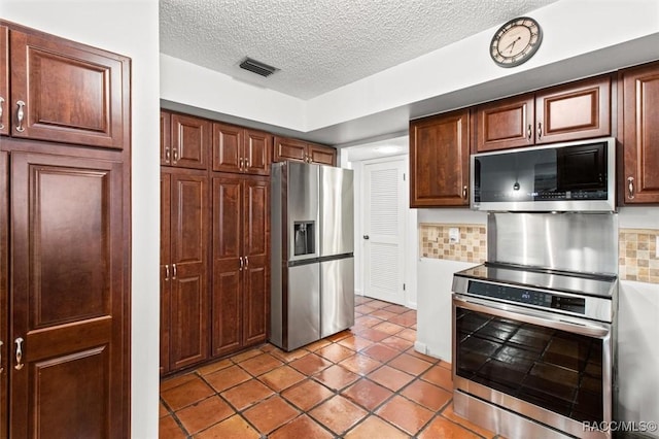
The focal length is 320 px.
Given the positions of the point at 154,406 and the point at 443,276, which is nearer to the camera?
the point at 154,406

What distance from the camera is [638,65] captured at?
1794 mm

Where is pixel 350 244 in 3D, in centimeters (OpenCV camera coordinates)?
(24, 29, 367)

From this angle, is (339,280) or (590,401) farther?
(339,280)

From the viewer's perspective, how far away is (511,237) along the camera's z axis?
2.55 meters

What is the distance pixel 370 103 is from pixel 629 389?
267 cm

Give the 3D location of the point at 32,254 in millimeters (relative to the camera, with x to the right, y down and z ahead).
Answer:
(-1254, 146, 1352)

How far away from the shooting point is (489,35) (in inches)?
81.4

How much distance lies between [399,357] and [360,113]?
2269mm

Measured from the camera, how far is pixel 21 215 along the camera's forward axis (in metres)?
1.32

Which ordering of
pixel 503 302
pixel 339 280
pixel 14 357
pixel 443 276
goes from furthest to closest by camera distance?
pixel 339 280, pixel 443 276, pixel 503 302, pixel 14 357

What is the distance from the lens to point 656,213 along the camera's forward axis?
6.28 ft

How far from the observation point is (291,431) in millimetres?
2004

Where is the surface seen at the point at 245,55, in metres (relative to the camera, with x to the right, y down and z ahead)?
(-0.63, -1.24, 2.42)

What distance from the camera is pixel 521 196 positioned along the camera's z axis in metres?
2.15

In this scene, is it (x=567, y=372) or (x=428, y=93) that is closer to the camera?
(x=567, y=372)

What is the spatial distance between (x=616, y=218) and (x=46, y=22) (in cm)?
325

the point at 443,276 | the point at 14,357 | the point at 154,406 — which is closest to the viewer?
the point at 14,357

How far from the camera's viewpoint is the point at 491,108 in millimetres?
2355

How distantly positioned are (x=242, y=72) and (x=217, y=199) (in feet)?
3.65

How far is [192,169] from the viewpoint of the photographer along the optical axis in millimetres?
2721

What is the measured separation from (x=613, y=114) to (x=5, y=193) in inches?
120

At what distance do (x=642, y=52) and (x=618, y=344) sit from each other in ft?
5.62
